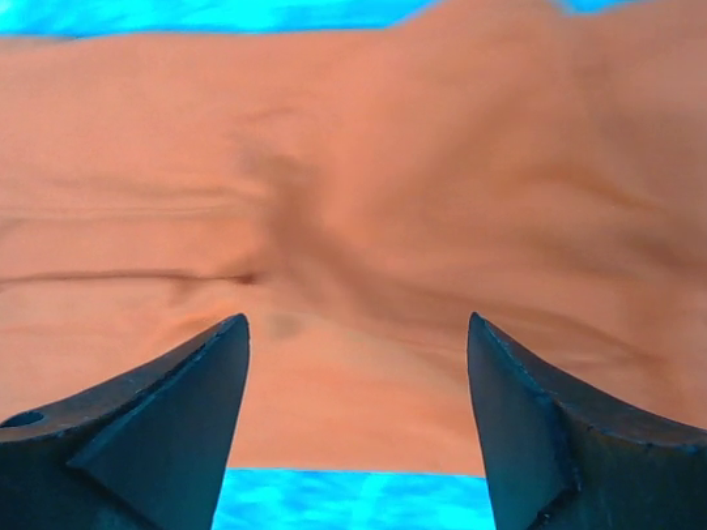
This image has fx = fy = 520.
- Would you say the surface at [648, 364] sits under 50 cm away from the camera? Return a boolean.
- True
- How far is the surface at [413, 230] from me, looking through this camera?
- Around 23.6 cm
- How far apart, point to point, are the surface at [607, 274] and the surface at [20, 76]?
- Around 29.1 cm
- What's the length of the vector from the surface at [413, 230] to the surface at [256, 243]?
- Around 7.6 cm
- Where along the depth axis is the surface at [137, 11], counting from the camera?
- Around 23.4 cm
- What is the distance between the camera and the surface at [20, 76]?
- Around 25.1 cm
